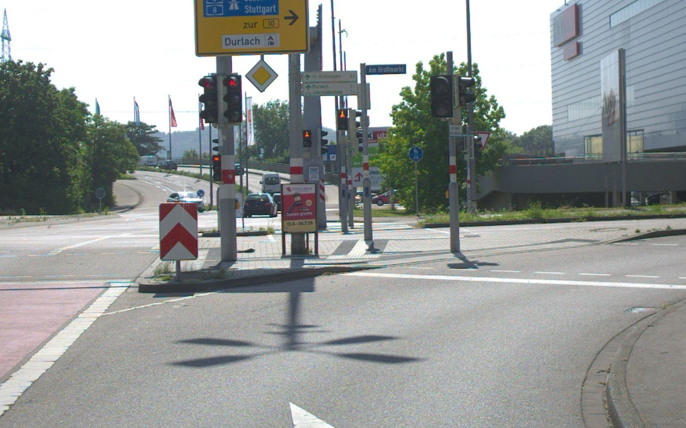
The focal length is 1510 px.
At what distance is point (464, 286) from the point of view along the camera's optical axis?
20297mm

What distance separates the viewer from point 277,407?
406 inches

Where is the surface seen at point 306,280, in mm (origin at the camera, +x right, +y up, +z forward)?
(-517, -948, 21640)

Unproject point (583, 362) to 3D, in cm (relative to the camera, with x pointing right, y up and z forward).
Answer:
(200, -123, 1256)

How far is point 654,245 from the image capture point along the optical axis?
90.0ft

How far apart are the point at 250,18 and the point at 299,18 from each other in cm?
84

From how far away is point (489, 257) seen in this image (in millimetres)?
25534

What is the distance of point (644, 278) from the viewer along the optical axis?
68.8 ft

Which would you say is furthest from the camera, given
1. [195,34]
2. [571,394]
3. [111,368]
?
[195,34]

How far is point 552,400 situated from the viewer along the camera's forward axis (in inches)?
415

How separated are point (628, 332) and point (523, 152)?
2283 inches

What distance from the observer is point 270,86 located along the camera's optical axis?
2558 centimetres

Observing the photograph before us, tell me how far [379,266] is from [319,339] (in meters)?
9.48

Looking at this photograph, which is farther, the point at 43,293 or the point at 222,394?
the point at 43,293

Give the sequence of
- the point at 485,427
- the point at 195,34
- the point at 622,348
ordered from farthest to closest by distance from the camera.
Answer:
the point at 195,34 → the point at 622,348 → the point at 485,427

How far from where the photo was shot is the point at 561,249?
27079mm

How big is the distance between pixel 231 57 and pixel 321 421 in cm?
1643

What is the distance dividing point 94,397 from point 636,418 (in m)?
3.93

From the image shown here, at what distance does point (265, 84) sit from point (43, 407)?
15562 mm

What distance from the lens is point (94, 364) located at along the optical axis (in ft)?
41.9

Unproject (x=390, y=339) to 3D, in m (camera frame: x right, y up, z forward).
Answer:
(0.45, -1.19, 14.35)

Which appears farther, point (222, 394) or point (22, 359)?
point (22, 359)
